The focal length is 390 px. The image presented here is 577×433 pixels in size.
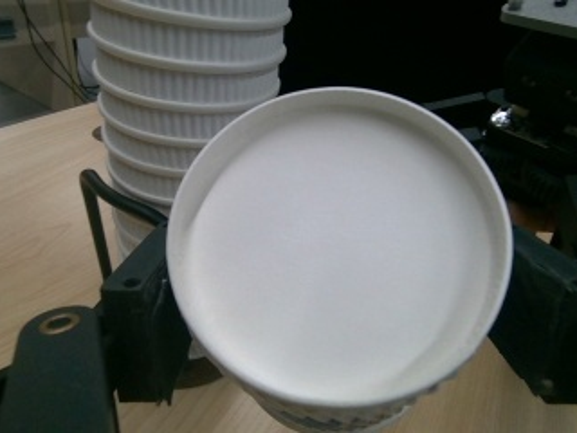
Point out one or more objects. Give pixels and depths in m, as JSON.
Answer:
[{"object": "cup", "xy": [341, 248], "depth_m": 0.075}]

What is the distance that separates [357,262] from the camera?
7.4cm

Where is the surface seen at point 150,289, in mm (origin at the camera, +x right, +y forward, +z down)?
(-25, 72, 13)

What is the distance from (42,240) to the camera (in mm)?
314

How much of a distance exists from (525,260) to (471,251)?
0.038ft

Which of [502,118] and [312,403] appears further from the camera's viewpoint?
[502,118]

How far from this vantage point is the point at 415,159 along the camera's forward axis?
0.079 m

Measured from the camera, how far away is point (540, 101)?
165 millimetres

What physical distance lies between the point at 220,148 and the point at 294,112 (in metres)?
0.017

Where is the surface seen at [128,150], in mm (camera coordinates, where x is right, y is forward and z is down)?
(-65, 161, -27)

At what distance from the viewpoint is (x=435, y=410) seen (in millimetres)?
254

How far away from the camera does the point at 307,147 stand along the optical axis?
0.081 m

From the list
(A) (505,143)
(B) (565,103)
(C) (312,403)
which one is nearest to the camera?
(C) (312,403)

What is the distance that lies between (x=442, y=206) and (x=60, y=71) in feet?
5.906

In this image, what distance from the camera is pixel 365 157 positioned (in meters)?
0.080

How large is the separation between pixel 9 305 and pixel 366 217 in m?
0.282

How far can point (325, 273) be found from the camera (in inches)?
2.92

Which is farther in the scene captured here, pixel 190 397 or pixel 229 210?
pixel 190 397
